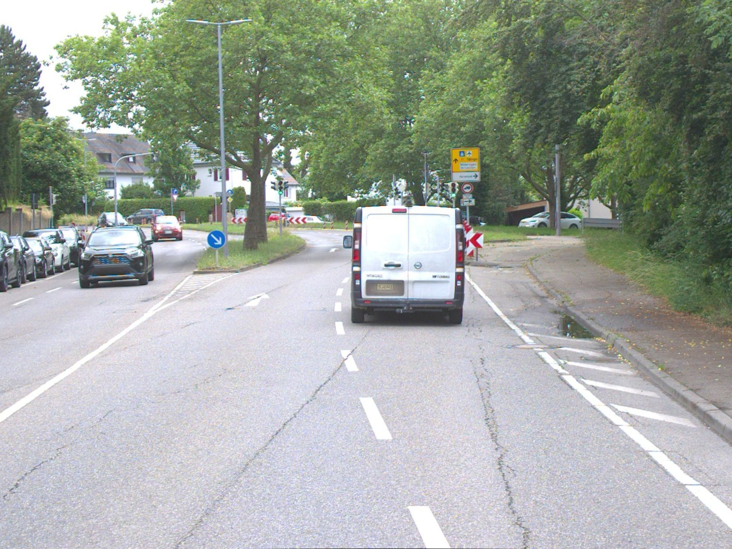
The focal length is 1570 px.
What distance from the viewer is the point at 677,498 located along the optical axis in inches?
370

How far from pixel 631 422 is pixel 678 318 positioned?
1302cm

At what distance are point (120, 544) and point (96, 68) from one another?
52.9 meters

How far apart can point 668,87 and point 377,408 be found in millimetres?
11307

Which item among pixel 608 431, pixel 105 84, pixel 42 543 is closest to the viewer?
pixel 42 543

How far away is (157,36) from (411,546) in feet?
214

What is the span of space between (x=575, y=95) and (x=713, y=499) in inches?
972

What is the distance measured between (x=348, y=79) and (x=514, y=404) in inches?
1848

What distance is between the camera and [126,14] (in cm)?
6202

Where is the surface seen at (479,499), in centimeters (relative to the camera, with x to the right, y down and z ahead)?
(67, 132, 926)

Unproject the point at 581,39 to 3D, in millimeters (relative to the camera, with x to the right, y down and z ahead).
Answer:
(4775, -5175, 34662)

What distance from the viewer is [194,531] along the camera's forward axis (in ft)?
27.0

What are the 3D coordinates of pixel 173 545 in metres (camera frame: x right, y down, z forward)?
(-0.97, 1.35, 7.88)

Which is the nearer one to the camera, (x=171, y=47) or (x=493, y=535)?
(x=493, y=535)

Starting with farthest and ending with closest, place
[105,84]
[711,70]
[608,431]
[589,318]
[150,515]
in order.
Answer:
1. [105,84]
2. [589,318]
3. [711,70]
4. [608,431]
5. [150,515]

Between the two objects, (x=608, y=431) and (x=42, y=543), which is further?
(x=608, y=431)

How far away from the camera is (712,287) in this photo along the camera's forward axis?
26.8 meters

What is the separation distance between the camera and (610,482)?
996cm

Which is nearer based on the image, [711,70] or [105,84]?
[711,70]

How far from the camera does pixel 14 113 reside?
61635mm

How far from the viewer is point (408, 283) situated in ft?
80.8

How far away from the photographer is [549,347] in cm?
2117

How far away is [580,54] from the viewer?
1361 inches
